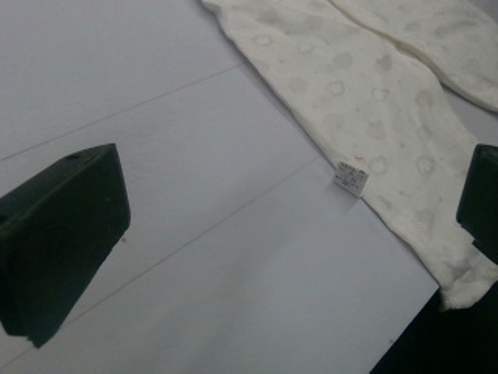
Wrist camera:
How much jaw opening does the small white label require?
1.9 cm.
